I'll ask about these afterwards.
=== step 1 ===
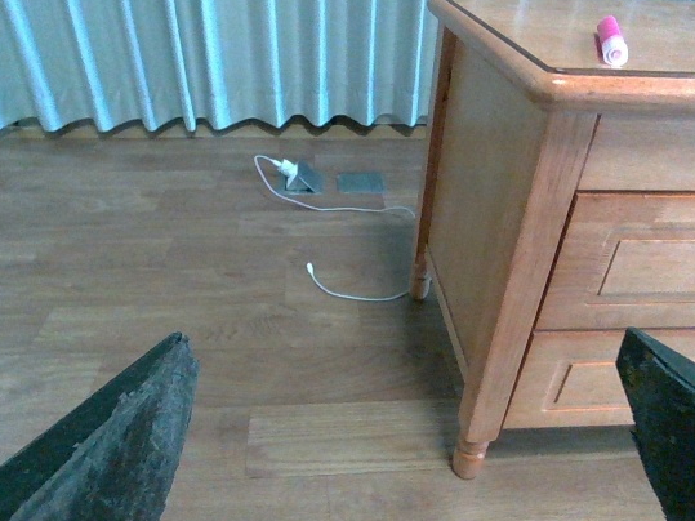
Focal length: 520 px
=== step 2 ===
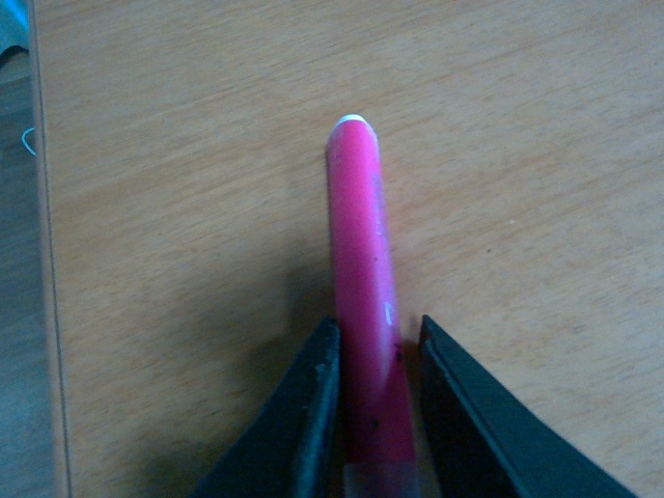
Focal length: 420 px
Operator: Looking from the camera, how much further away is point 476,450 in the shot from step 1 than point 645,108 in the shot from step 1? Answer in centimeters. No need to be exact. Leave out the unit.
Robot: 27
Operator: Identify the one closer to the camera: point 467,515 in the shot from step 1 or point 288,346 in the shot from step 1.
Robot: point 467,515 in the shot from step 1
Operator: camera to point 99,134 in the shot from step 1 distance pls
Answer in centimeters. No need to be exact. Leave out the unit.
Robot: 154
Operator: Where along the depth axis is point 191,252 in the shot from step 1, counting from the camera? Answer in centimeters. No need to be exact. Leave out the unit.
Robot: 106
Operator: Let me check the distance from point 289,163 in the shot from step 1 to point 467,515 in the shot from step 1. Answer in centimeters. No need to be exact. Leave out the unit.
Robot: 98
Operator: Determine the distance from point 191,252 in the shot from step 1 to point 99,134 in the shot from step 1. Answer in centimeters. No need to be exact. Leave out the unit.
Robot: 73
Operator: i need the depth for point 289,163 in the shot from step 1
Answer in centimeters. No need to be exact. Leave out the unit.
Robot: 136
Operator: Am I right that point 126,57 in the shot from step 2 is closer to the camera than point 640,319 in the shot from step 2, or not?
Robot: No.
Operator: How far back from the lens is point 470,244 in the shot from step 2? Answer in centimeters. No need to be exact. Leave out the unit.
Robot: 12
